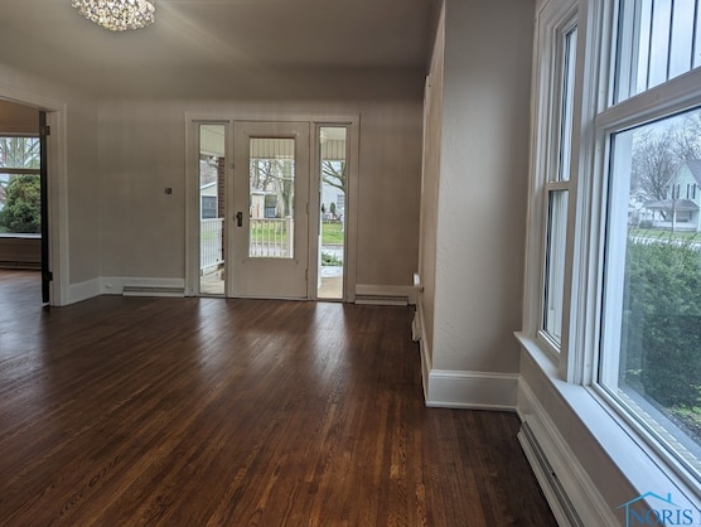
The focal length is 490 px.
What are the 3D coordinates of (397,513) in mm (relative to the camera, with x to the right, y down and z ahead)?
(178, 936, 1869)

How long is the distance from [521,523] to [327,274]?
5.63m

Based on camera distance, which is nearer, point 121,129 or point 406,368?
point 406,368

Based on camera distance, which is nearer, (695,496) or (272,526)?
(695,496)

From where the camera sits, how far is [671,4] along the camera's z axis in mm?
1410

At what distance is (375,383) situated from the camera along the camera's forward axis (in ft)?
10.6

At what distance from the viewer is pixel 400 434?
251 cm

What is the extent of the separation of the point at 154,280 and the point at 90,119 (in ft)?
6.69

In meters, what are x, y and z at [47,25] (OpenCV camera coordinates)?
(-2.70, -2.12, 4.35)

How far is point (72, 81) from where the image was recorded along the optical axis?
5358mm

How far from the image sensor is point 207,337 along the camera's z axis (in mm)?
4296

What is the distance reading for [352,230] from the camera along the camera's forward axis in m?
5.82

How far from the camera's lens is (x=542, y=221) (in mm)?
2518

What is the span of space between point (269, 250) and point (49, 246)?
2.35 meters

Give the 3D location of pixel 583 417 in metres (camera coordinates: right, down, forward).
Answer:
(0.79, 0.53, 1.68)

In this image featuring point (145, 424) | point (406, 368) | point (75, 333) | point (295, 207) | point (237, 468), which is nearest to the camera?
point (237, 468)

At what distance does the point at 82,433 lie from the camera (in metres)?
2.48

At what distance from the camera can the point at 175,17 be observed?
4.08 m

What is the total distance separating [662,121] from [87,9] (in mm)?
3244

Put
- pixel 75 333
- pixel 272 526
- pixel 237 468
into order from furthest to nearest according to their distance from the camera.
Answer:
pixel 75 333, pixel 237 468, pixel 272 526

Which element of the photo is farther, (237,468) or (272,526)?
(237,468)

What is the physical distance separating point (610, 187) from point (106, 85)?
586 centimetres

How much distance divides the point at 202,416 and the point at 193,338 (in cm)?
166
